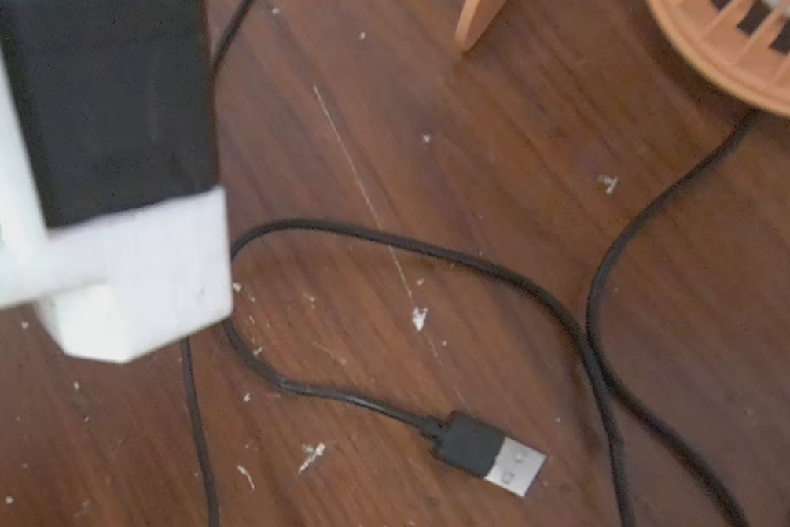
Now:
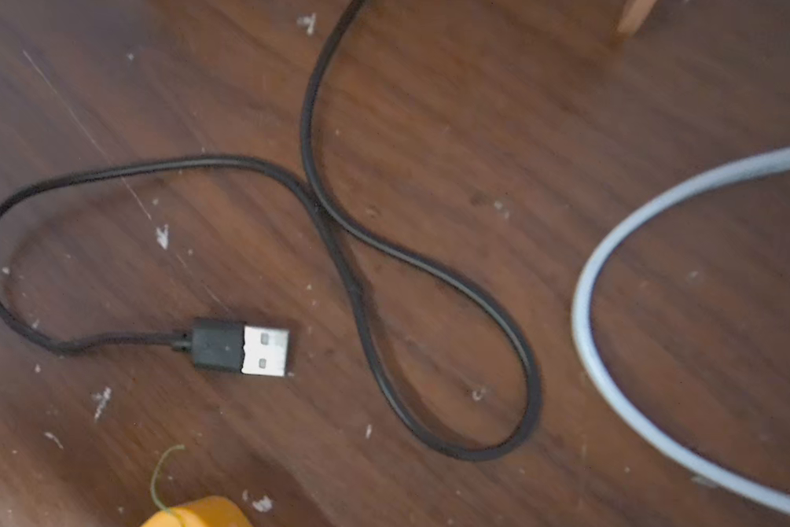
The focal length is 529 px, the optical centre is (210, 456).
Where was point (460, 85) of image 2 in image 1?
[736, 294]
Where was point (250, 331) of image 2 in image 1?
[509, 444]
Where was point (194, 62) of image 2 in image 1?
[491, 171]
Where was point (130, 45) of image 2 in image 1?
[429, 129]
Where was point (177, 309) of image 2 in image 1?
[417, 393]
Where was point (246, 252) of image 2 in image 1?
[502, 365]
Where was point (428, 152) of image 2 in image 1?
[695, 341]
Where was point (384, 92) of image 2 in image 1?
[667, 272]
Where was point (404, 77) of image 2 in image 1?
[687, 267]
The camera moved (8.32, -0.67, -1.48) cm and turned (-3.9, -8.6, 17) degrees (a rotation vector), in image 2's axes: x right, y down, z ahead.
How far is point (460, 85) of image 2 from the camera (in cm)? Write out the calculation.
In image 1: (736, 294)
Lens distortion: small, but non-square pixels can throw off triangulation
Depth by eye ≈ 13.6 cm
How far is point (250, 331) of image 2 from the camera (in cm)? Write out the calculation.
In image 1: (509, 444)
Lens distortion: small, but non-square pixels can throw off triangulation
Depth by eye ≈ 14.4 cm
